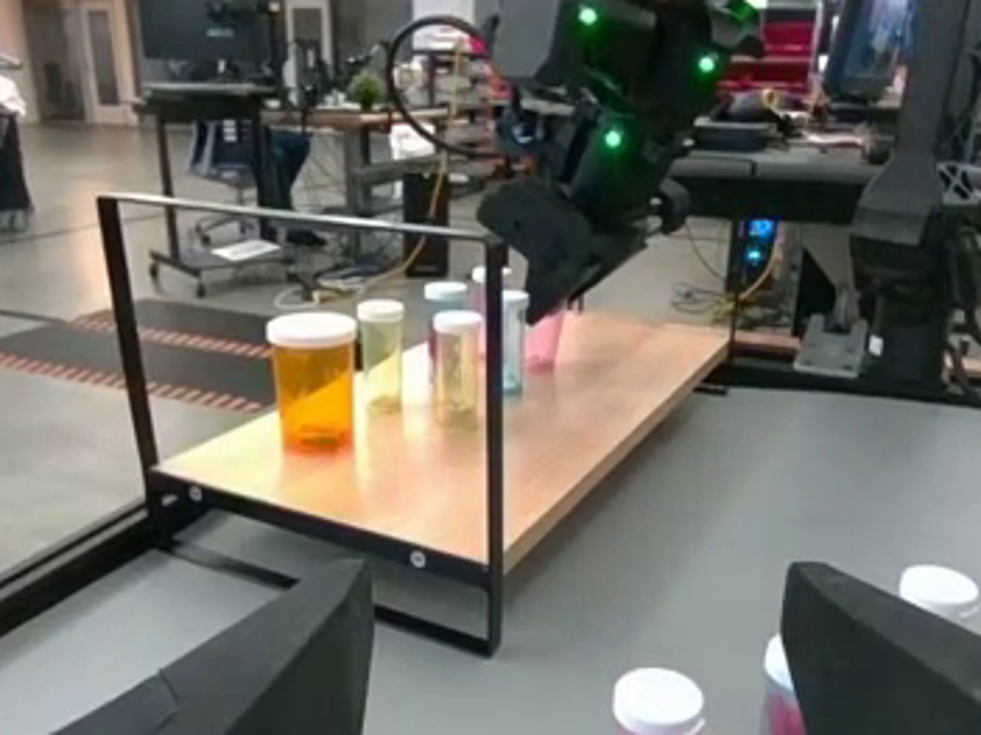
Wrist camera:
The left/right gap between the gripper fingers and the orange bottle measures 10.8cm left.
Along the tool axis, the orange bottle sits beyond the tool tip by 36.5cm.
